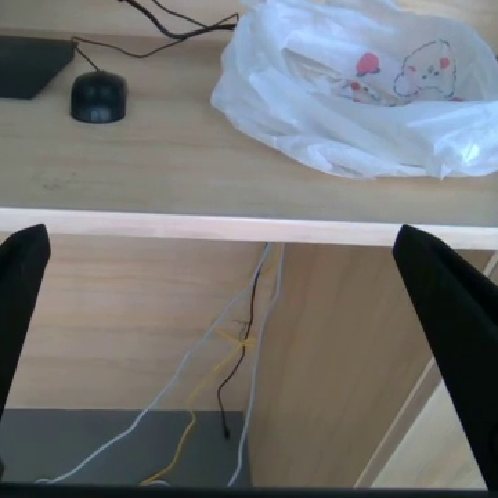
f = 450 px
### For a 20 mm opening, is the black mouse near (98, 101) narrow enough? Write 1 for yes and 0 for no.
0

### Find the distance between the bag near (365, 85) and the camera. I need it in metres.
0.546 m

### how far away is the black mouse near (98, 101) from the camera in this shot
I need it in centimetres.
42.0 cm

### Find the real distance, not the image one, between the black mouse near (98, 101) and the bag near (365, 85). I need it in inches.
13.1 in

